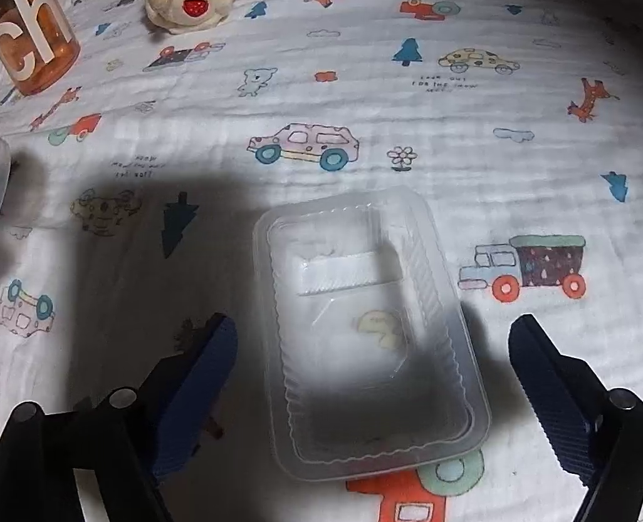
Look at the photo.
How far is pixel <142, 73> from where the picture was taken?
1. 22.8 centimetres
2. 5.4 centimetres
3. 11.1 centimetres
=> 1
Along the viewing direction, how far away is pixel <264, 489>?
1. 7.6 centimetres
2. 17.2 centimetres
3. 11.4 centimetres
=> 3
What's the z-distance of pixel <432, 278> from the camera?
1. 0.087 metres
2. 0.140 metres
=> 2
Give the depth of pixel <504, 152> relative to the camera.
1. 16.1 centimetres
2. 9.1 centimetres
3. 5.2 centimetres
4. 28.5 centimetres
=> 1
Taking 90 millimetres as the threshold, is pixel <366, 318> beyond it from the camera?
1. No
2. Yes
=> 2
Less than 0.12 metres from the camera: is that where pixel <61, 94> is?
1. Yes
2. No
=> 2
